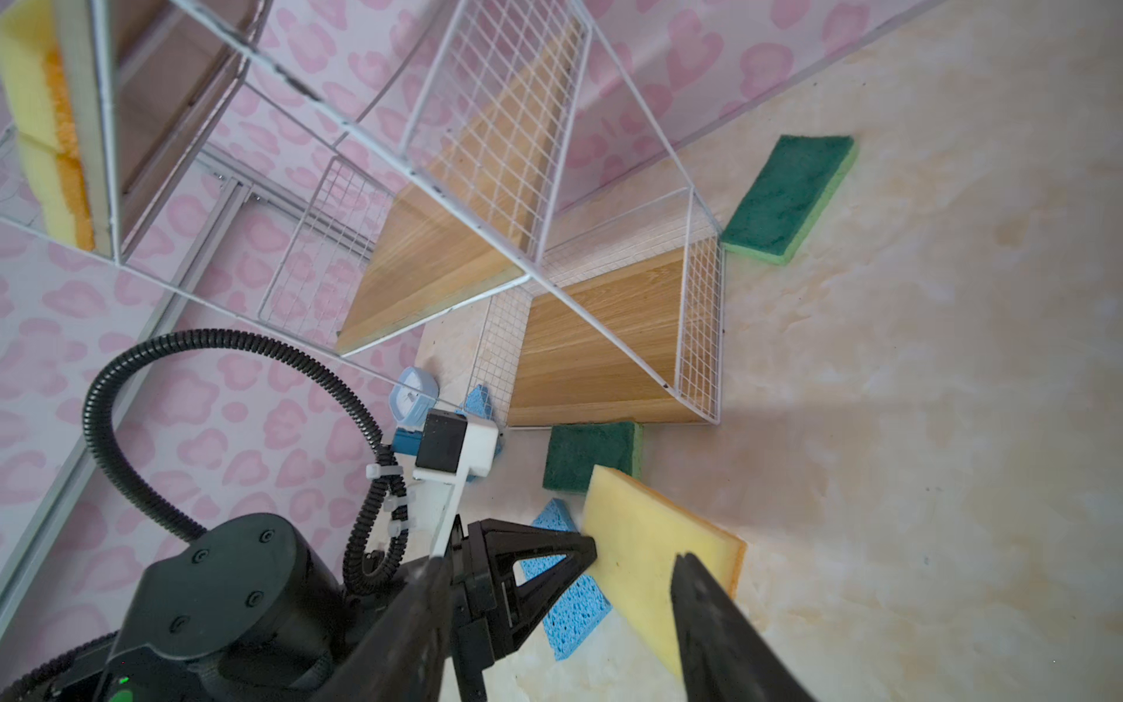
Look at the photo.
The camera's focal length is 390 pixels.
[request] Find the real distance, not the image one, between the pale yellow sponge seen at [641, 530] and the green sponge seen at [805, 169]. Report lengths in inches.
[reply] 13.5 in
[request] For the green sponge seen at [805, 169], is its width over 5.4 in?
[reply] no
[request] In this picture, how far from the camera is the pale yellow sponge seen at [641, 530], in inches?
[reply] 9.6 in
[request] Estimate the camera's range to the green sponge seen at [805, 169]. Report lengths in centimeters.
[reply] 37.0 cm
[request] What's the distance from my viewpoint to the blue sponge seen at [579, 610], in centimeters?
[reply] 37.2 cm
